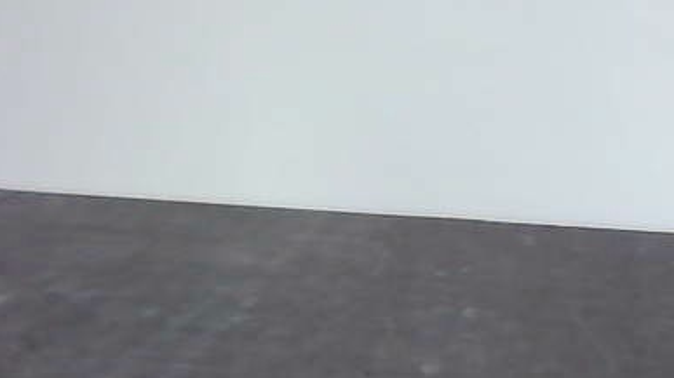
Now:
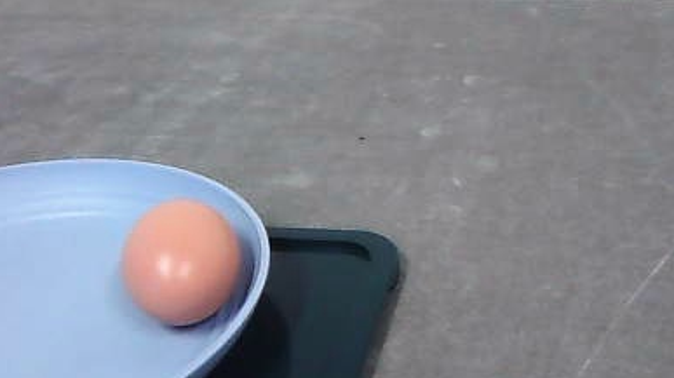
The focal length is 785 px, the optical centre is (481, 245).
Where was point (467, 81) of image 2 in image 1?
[467, 313]
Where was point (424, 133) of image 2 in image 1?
[424, 369]
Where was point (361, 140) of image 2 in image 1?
[367, 375]
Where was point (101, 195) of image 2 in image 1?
out of view
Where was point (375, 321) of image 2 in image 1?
out of view
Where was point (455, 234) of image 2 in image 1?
out of view
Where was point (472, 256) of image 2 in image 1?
out of view
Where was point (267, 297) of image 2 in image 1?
out of view
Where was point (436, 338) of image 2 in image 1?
out of view
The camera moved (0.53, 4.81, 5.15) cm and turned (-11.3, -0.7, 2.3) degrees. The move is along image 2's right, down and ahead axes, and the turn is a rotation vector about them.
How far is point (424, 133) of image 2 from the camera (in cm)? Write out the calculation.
Same point in image 1: (424, 369)
Lens distortion: small
Without the rotation = (424, 369) rotated by (11.3, 0.7, -2.3) degrees = (436, 215)
Shift in y = 215 - 133 = 82 px
Pixels from centre = 215 - 245 = -30 px
Depth = (focal length · move down - pixels from centre · move ahead) / shift = (785 · 4.81 - (-30) · 5.15) / 82 = (3775.85 - (-154.5)) / 82 = 3930.35 / 82 = 47.9 cm
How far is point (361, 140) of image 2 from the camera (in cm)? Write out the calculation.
Same point in image 1: (367, 375)
Lens distortion: small
Without the rotation = (367, 375) rotated by (11.3, 0.7, -2.3) degrees = (380, 223)
Shift in y = 223 - 140 = 83 px
Pixels from centre = 223 - 245 = -22 px
Depth = (focal length · move down - pixels from centre · move ahead) / shift = (785 · 4.81 - (-22) · 5.15) / 83 = (3775.85 - (-113.3)) / 83 = 3889.15 / 83 = 46.9 cm
